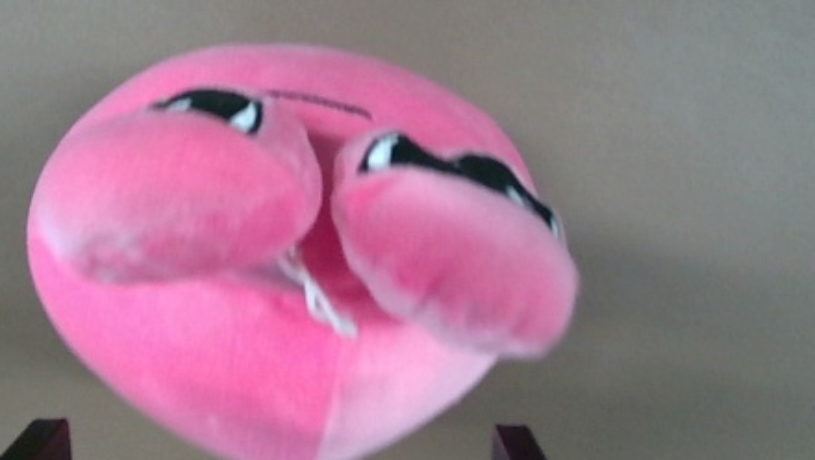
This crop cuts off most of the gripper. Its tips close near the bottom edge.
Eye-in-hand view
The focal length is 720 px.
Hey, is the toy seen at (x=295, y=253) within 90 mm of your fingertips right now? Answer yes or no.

yes

